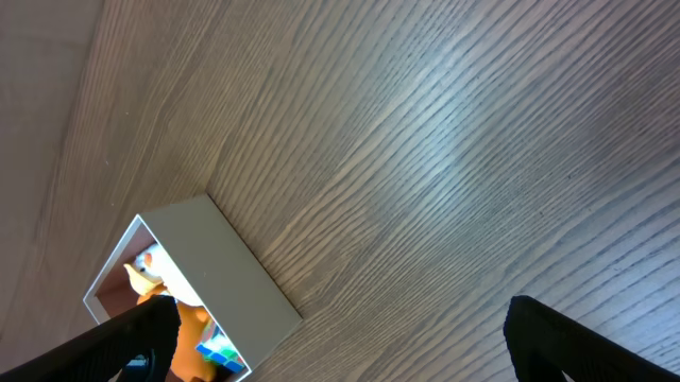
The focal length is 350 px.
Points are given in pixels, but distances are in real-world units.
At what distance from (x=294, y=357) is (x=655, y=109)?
1.348 ft

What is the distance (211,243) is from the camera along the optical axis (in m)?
0.376

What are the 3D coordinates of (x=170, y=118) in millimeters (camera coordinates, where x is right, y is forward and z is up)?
(-203, 420, 87)

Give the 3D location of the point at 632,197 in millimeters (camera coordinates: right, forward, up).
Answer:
(206, 238, -6)

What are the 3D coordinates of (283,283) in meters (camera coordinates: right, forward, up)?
(-0.062, 0.398, -0.109)

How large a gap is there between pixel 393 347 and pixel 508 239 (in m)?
0.162

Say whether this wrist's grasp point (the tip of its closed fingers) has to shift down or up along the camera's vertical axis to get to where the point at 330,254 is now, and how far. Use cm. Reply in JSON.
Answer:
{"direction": "down", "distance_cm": 3.2}

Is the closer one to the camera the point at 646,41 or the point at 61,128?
the point at 646,41

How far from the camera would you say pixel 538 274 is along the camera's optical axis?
276mm

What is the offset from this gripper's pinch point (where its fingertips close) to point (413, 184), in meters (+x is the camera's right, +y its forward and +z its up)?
(0.068, 0.210, 0.040)

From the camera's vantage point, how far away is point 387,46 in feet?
0.949

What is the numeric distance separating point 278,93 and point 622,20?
0.895 feet

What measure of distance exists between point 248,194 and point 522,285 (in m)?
0.286

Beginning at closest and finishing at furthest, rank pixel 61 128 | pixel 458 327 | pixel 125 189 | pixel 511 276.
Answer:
pixel 511 276 → pixel 458 327 → pixel 125 189 → pixel 61 128

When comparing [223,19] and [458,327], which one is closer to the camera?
[458,327]

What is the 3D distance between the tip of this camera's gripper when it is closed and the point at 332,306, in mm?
293

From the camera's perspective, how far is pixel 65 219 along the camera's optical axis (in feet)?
1.922

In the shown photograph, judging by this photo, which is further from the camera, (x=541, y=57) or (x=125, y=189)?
(x=125, y=189)

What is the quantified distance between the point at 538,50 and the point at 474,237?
0.493 ft

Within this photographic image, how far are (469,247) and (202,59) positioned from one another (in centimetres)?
33.6

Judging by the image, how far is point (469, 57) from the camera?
26.4cm

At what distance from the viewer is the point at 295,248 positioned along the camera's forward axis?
0.379m

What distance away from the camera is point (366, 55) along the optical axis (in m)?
0.299

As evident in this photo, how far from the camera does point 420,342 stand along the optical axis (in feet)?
1.104

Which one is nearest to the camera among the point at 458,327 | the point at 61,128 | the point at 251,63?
the point at 458,327

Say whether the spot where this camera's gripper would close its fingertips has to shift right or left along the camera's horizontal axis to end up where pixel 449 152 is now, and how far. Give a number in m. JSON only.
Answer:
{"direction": "right", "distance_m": 0.094}

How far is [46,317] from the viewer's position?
709mm
